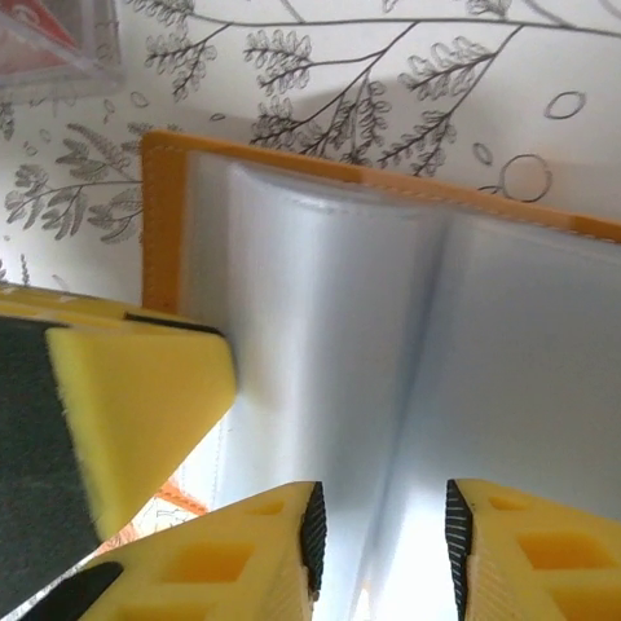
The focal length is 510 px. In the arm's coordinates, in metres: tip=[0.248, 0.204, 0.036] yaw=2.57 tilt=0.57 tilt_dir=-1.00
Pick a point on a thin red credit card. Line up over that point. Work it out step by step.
Thin red credit card: pixel (43, 22)
Spot straight below the gripper: (404, 484)
Offset right in the image ≈ -0.098 m
Offset up in the image ≈ 0.100 m
Image right, in the arm's axes = (cos(yaw), sin(yaw)) = (cos(2.57), sin(2.57)) = (-0.841, 0.541)
Image up, in the arm's axes = (-sin(yaw), cos(yaw)) = (-0.541, -0.841)
Move = offset right · image right + offset up · image up = -0.098 · (-0.841, 0.541) + 0.100 · (-0.541, -0.841) = (0.028, -0.137) m
New position = tip + move = (0.248, 0.204) + (0.028, -0.137) = (0.276, 0.067) m
Length of the move = √(0.028² + (-0.137)²) = 0.140 m
Lined up before moving (within 0.02 m)? 0.140 ≥ 0.02, so no
